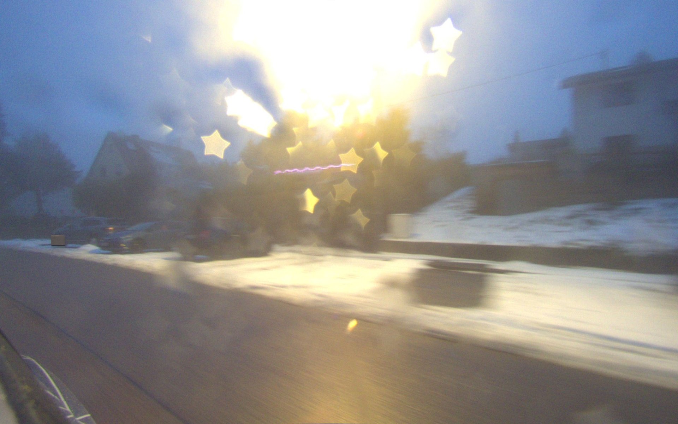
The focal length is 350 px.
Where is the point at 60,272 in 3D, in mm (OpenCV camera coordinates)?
(-7936, 1751, 10253)

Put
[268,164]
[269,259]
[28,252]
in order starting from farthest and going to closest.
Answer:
[268,164]
[28,252]
[269,259]

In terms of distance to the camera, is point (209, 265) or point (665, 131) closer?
point (209, 265)

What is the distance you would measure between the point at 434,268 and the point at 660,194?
828 cm

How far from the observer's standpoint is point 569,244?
971 cm

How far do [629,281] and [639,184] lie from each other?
6.20m

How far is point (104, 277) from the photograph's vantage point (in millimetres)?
9028

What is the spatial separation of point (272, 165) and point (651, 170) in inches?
1759

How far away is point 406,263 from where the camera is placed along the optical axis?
10.6 meters

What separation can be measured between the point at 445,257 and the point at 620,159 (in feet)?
23.3

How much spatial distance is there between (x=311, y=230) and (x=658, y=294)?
437 inches

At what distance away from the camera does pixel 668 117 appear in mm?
18879

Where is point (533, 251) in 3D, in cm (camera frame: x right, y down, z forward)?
(584, 114, 1030)

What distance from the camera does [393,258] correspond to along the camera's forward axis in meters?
12.3

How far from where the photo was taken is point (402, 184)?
17019mm

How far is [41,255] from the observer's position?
641 inches

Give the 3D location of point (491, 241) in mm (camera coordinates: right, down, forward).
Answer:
(5069, 968, 11320)

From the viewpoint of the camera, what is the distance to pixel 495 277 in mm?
9051

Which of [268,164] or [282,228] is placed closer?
[282,228]

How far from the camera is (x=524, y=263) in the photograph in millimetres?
9953

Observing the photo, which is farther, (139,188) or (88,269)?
(139,188)

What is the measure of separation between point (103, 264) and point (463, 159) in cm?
2124

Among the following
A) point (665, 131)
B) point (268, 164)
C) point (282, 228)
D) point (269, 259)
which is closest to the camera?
point (269, 259)
